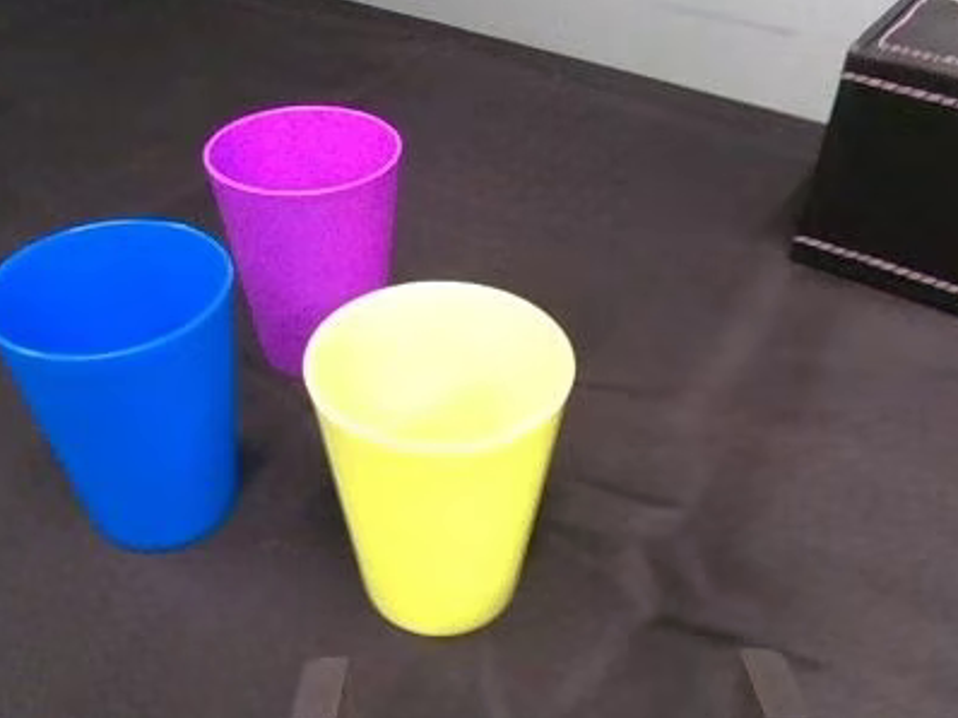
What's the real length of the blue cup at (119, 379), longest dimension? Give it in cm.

It's 9.4 cm long.

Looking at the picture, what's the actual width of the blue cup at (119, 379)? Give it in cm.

It's about 5.5 cm across.

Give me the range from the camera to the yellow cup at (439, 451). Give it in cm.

Around 20.2 cm.

